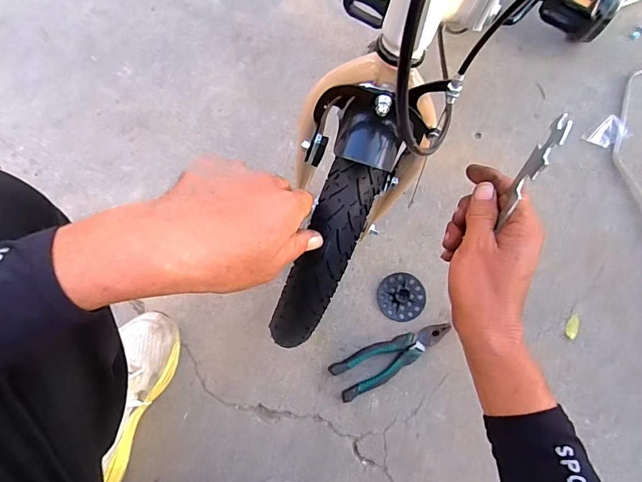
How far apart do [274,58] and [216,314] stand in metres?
0.481

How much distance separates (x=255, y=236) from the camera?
25.8 cm

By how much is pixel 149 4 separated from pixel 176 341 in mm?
652

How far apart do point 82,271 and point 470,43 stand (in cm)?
76.3

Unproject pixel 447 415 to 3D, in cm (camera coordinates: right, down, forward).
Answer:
(18.7, 25.7, 61.6)

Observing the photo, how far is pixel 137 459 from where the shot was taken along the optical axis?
600 millimetres

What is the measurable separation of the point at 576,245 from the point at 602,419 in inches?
10.18

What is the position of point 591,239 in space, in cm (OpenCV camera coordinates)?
(42.7, -0.3, 65.8)

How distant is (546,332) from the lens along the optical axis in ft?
2.105

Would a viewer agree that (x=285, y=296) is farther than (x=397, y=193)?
No

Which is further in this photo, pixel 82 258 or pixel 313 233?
pixel 313 233

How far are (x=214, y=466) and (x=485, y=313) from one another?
0.489m

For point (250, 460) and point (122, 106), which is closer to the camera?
point (250, 460)

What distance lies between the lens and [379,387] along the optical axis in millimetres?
625

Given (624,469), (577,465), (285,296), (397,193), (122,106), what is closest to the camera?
(577,465)

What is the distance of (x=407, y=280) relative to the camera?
66.1 centimetres

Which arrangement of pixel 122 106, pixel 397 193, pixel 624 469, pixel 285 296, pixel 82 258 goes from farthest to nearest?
1. pixel 122 106
2. pixel 624 469
3. pixel 397 193
4. pixel 285 296
5. pixel 82 258

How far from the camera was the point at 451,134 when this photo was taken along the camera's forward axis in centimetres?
72.9

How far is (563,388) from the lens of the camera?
24.42 inches

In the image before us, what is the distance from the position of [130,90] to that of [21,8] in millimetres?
297

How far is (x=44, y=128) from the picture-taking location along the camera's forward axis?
748 millimetres

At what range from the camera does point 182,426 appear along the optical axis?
616 mm

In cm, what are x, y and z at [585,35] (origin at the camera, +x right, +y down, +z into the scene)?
(45.1, -35.0, 71.2)
